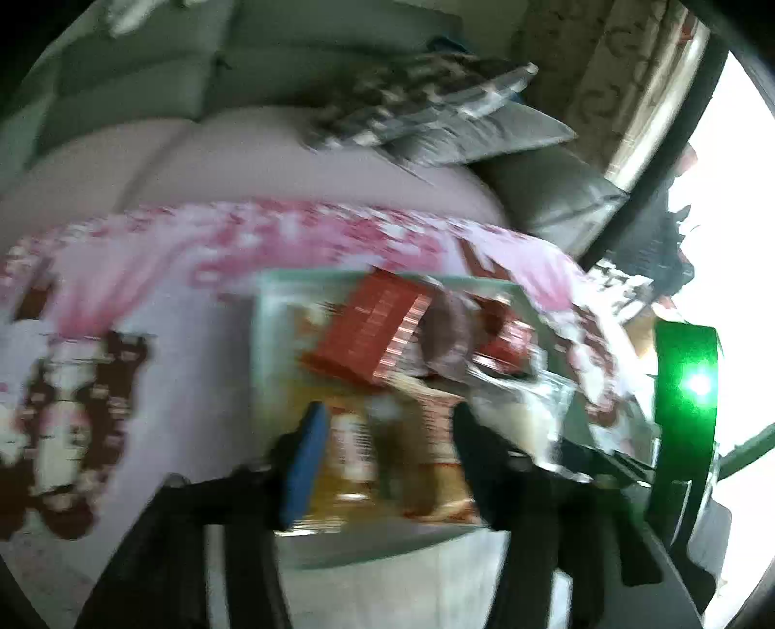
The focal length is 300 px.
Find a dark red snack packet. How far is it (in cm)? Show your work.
Pixel: (367, 337)
Endpoints: (343, 308), (401, 353)
Size in the image = sqrt((401 - 343)**2 + (353 - 308)**2) = 73 px
Physical size ~ 5.9 cm
Distance from the camera = focal length * physical size / size in the image = 300 * 5.9 / 73 = 24.2 cm
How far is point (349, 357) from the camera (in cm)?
21.3
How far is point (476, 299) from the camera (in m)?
0.265
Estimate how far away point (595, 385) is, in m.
0.321
